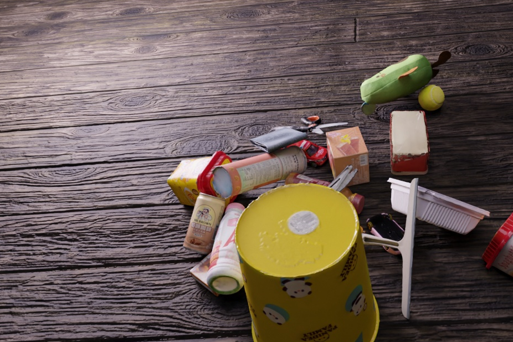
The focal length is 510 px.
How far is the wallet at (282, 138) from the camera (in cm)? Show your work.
Edge pixels: (260, 148), (306, 132)
Actual size: about 10.9 cm
Size in the image = sqrt((306 - 260)^2 + (148 - 132)^2) = 49 px
Distance from the camera = focal length * actual size / size in the image = 510 * 10.9 / 49 = 113.4 cm
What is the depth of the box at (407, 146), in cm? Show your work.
Edge pixels: (408, 110), (410, 175)
Actual size: about 14.9 cm
Size in the image = sqrt((410 - 408)^2 + (175 - 110)^2) = 65 px
Distance from the camera = focal length * actual size / size in the image = 510 * 14.9 / 65 = 116.9 cm
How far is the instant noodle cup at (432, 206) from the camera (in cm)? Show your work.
Edge pixels: (387, 179), (489, 216)
Actual size: about 20.8 cm
Size in the image = sqrt((489 - 387)^2 + (216 - 179)^2) = 109 px
Distance from the camera = focal length * actual size / size in the image = 510 * 20.8 / 109 = 97.3 cm
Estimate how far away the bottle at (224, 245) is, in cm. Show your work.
Edge pixels: (229, 203), (228, 294)
Actual size: about 17.5 cm
Size in the image = sqrt((229 - 228)^2 + (294 - 203)^2) = 91 px
Distance from the camera = focal length * actual size / size in the image = 510 * 17.5 / 91 = 98.1 cm
